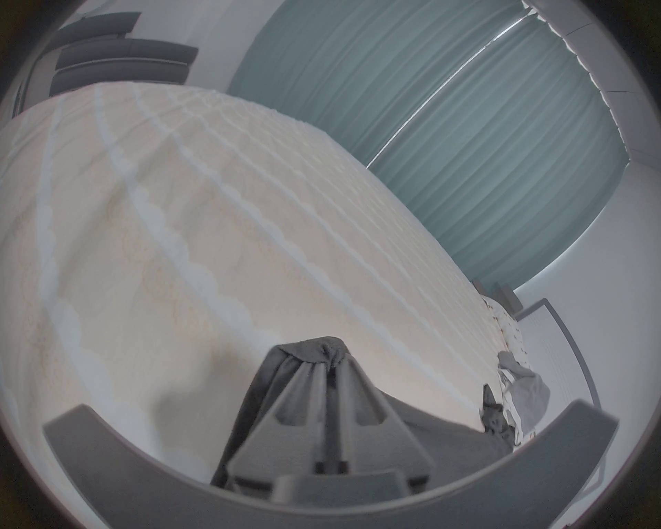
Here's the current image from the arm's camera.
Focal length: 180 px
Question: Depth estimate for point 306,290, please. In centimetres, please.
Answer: Approximately 14.2 centimetres

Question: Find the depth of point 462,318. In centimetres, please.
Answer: Approximately 38.6 centimetres

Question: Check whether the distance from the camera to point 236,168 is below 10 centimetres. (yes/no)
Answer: No

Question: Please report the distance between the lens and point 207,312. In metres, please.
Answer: Approximately 0.086 metres

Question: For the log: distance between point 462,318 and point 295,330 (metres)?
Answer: Approximately 0.465 metres

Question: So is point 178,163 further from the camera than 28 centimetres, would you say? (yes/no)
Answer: No

